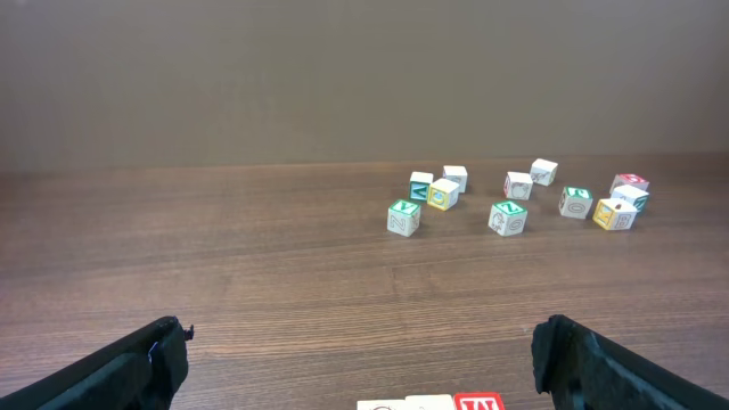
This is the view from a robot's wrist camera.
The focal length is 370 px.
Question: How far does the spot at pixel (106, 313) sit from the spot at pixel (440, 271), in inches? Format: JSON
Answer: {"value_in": 12.4}

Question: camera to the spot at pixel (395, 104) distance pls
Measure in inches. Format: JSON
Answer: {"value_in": 23.1}

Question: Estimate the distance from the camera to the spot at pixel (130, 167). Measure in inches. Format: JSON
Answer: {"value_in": 23.2}

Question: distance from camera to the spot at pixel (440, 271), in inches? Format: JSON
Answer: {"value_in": 15.1}

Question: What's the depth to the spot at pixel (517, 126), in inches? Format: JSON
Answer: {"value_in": 24.8}

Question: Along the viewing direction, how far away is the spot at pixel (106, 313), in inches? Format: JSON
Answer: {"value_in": 12.8}

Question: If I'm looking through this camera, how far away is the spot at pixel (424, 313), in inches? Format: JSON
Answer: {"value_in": 13.1}

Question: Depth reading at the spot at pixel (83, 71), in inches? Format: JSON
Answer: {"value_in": 20.2}

